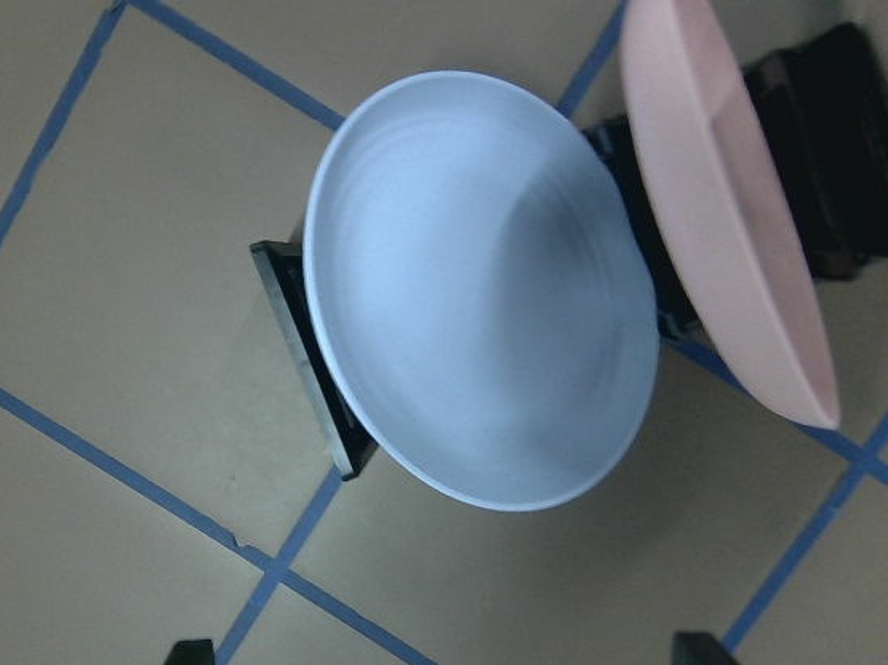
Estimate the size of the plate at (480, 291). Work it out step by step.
Real span ≈ 19.4 cm
Edge pixels: (401, 82), (554, 504)
Apparent span = √((554 - 401)² + (504 - 82)²) = 449 px
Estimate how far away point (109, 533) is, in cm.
42.9
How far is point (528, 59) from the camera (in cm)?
38.2
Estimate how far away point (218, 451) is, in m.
0.42
